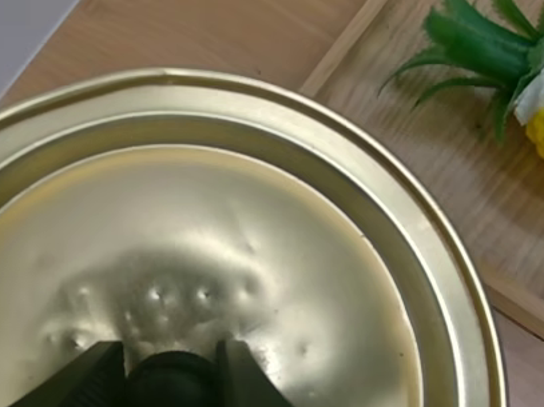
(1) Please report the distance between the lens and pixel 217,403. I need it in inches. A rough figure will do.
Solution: 4 in
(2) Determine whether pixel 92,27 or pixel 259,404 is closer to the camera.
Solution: pixel 259,404
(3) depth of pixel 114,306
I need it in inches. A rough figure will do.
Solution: 5 in
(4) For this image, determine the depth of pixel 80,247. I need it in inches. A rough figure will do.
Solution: 5 in
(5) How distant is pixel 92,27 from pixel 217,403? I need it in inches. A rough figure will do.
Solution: 10 in
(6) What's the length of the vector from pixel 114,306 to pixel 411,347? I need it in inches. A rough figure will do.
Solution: 3 in
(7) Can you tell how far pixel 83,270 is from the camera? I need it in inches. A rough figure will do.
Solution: 5 in
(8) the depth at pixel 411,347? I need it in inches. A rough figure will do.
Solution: 6 in
